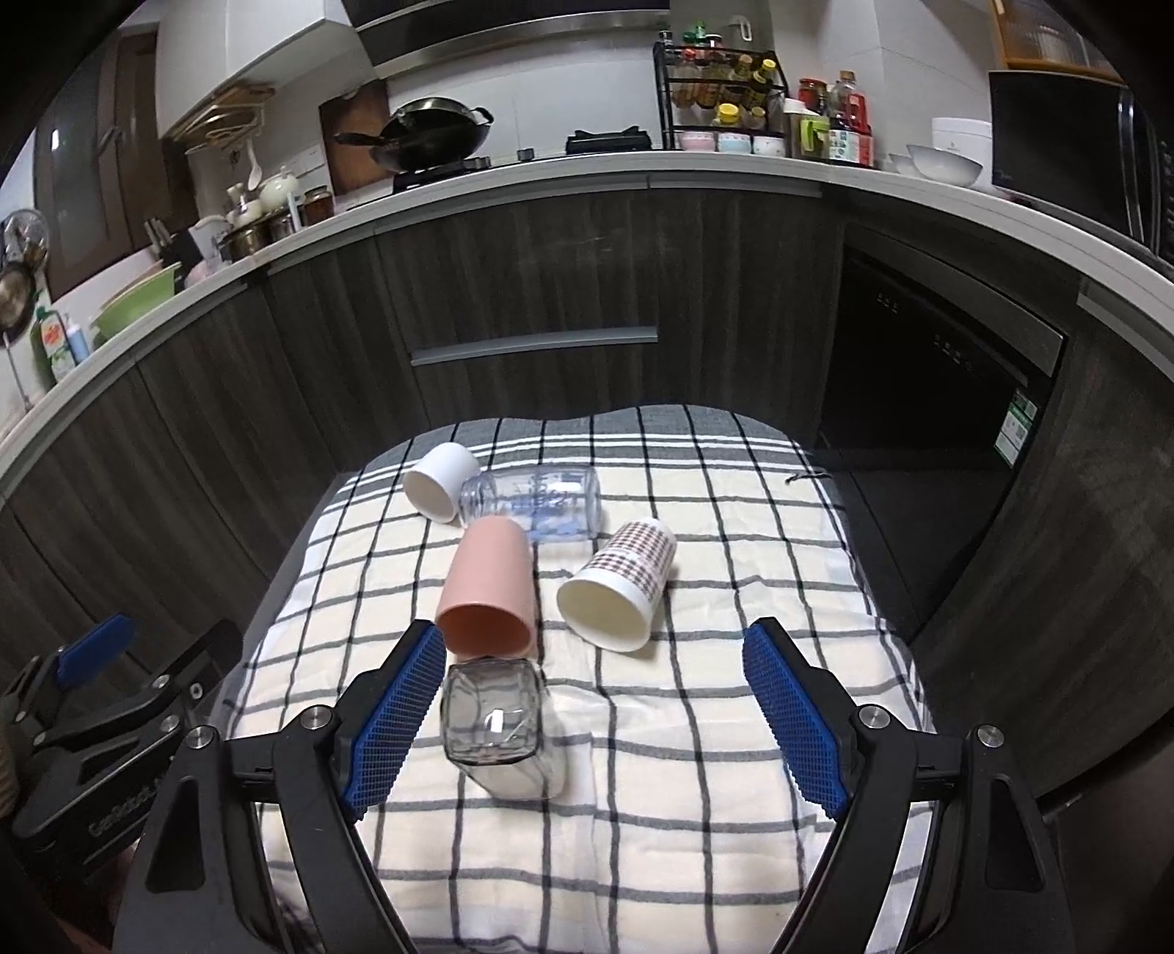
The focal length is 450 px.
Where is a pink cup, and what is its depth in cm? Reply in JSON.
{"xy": [503, 574], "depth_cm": 32.4}
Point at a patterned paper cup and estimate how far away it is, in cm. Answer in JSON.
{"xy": [609, 601], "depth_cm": 30.9}
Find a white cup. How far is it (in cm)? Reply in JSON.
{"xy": [434, 481], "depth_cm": 42.5}
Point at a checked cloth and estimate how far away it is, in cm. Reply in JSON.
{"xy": [679, 839], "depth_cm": 22.1}
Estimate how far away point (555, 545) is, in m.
0.427
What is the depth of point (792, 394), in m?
1.012
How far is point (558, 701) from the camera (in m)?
0.306
